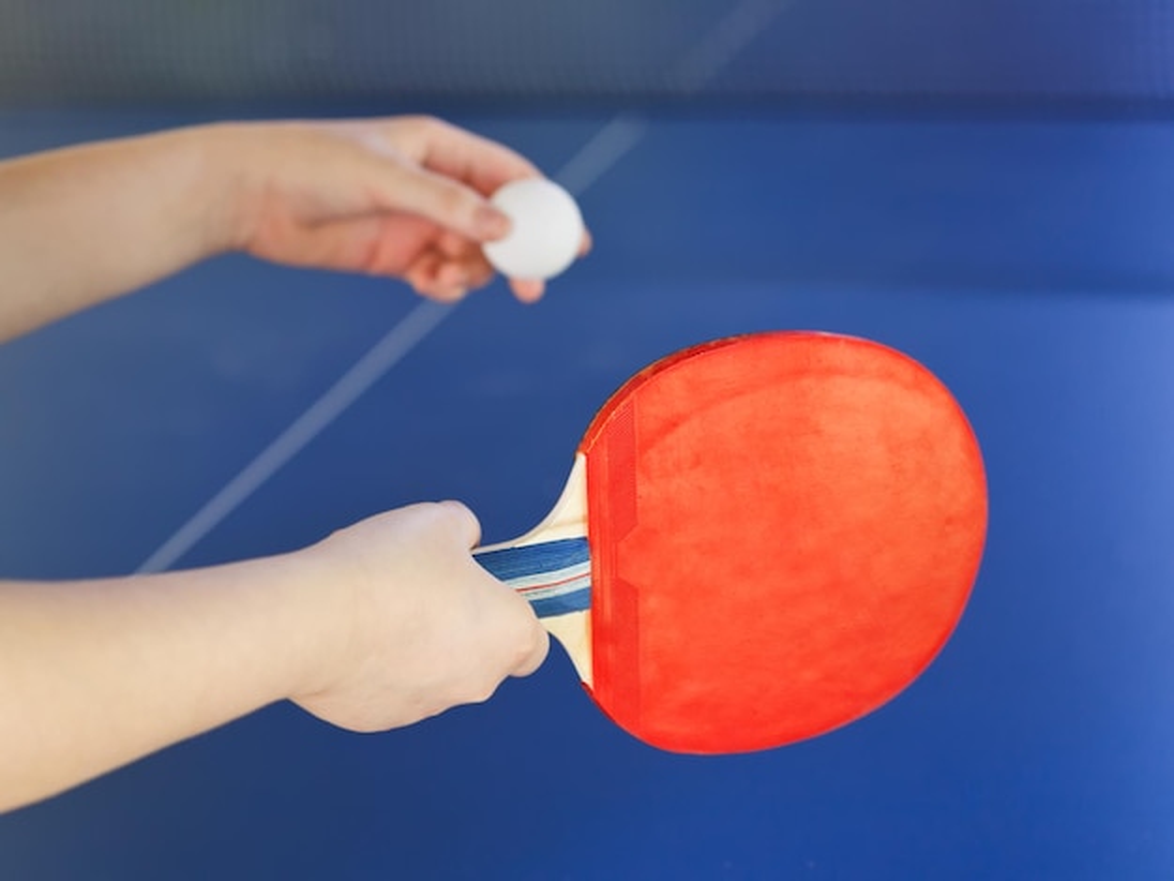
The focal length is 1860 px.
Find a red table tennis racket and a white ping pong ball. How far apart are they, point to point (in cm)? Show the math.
Red table tennis racket: at (758, 538), depth ≈ 68.4 cm
White ping pong ball: at (535, 229), depth ≈ 68.8 cm
Difference across the image ≈ 14.1 cm
Depth difference = 68.8 − 68.4 = 0.4 cm
Straight-line distance = √(difference across the image² + depth difference²) = √(14.1² + 0.4²) = 14.1 cm
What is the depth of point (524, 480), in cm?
74.6
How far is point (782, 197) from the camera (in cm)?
75.4
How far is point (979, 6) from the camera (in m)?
0.746
